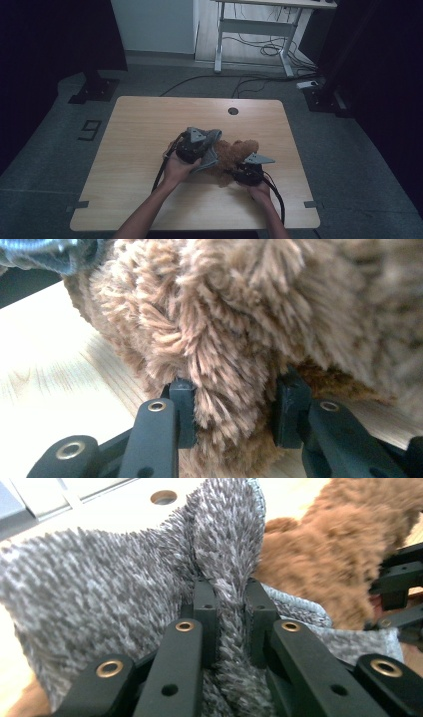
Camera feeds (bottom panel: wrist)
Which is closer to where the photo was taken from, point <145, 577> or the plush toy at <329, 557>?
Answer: point <145, 577>
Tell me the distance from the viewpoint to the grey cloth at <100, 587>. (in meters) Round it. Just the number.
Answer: 0.09
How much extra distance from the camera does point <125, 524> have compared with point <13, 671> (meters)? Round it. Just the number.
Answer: 0.12
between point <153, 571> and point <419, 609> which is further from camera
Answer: point <419, 609>
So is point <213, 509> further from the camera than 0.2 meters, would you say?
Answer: No
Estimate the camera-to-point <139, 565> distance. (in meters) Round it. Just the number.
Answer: 0.10
